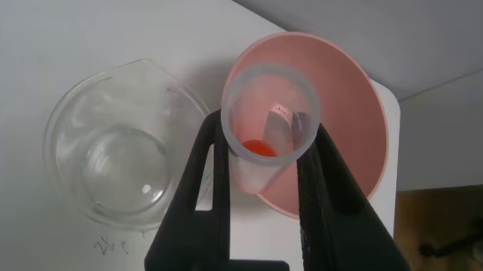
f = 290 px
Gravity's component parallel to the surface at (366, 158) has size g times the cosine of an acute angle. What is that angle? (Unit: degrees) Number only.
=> 31
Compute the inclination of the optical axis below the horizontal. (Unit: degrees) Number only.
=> 62
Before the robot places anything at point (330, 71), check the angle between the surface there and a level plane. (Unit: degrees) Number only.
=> 67
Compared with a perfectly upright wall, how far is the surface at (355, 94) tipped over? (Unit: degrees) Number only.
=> 22
